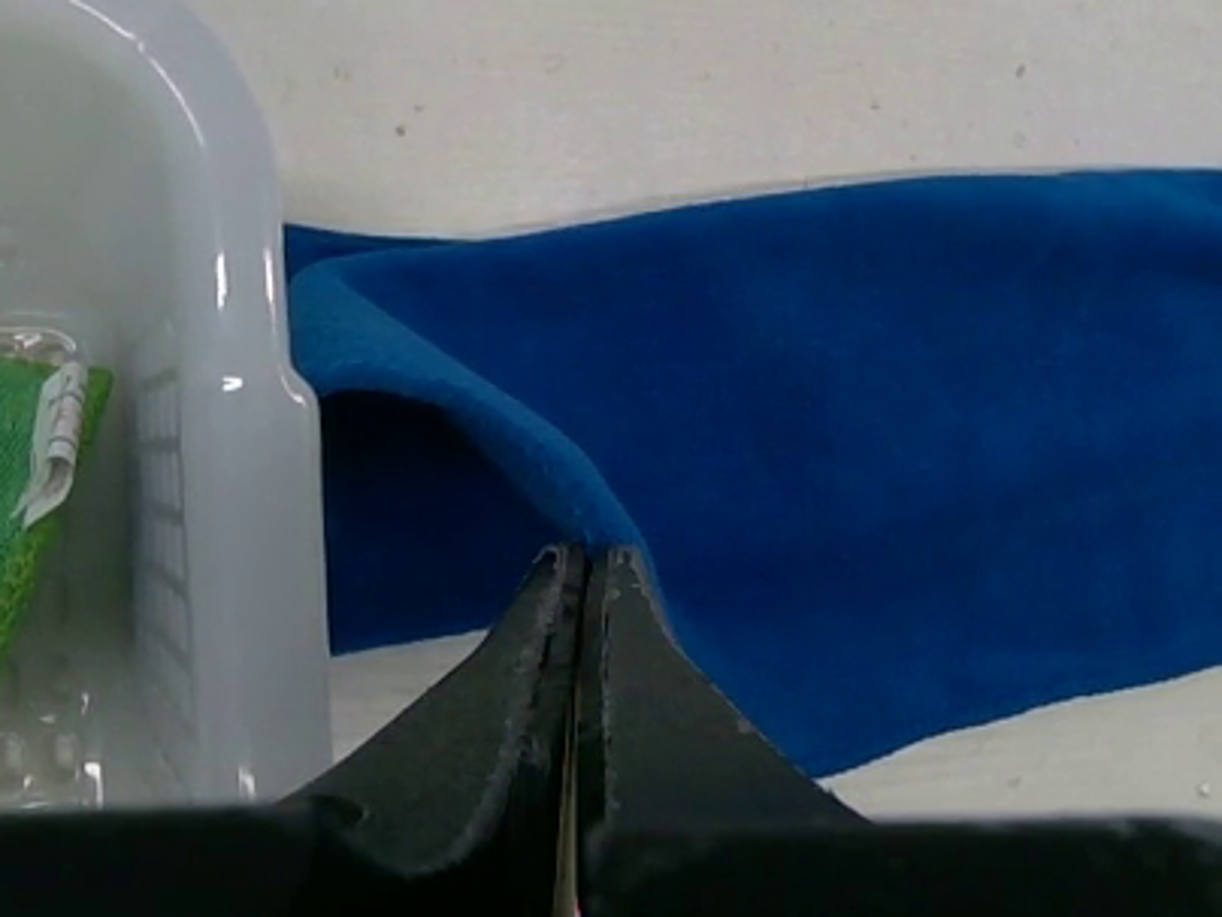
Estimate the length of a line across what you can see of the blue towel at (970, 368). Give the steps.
Physical size ≈ 13.2 cm
Edge pixels: (947, 180), (1013, 712)
Size in the image = √((1013 − 947)² + (712 − 180)²) = 536 px
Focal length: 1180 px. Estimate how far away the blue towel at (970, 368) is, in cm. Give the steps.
Distance = focal length × physical size ÷ size in the image = 1180 × 13.2 ÷ 536 = 29.1 cm
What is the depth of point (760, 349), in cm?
27.2
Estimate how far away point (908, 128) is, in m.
0.303
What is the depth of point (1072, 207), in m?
0.291
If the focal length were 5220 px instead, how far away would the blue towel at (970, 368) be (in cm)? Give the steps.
Distance = focal length × physical size ÷ size in the image = 5220 × 13.2 ÷ 536 = 128.6 cm
